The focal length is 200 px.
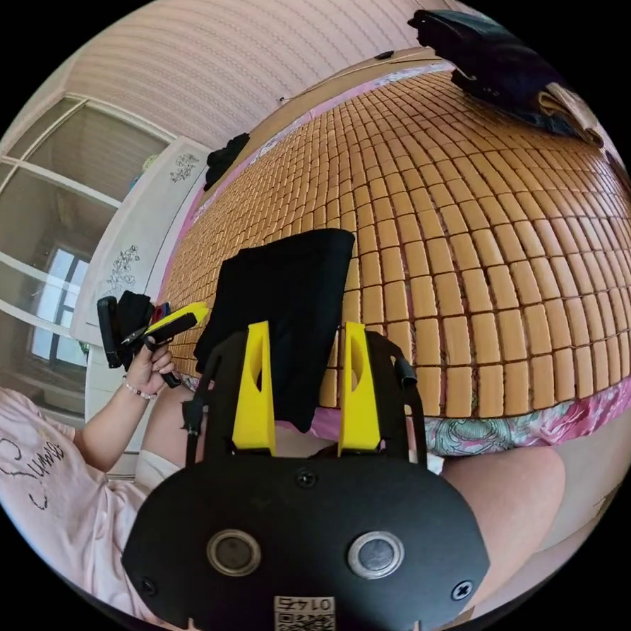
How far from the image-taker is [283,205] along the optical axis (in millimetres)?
400

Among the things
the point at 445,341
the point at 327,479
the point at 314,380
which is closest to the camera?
the point at 327,479

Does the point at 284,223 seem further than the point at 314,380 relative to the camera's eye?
Yes

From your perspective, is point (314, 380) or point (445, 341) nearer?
point (445, 341)

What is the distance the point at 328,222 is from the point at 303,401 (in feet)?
0.825

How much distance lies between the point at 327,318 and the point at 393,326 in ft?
0.235

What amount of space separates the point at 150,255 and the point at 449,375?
1653 millimetres

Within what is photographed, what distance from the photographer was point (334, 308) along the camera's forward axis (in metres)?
0.224

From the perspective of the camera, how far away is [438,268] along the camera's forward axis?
0.570 ft

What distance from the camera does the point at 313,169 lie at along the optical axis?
0.382 metres

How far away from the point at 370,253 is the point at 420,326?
4.07 inches

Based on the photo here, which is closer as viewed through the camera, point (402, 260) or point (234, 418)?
point (234, 418)

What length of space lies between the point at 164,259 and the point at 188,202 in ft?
1.755

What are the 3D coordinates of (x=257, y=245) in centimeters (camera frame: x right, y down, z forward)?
(-12.4, -15.1, 40.1)

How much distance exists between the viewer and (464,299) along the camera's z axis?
0.498ft

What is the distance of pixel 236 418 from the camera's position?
2.47 inches

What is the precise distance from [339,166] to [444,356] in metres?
0.378

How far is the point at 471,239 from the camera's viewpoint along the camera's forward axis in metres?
0.158

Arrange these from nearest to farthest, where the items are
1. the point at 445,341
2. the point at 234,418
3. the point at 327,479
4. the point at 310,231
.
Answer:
1. the point at 327,479
2. the point at 234,418
3. the point at 445,341
4. the point at 310,231

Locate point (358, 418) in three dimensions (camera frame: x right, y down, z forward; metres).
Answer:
(0.016, 0.037, 0.065)

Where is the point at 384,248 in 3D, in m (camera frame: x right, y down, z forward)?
(0.080, -0.078, 0.216)

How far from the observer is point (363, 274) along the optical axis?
0.222m

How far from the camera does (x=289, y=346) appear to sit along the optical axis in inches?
9.33
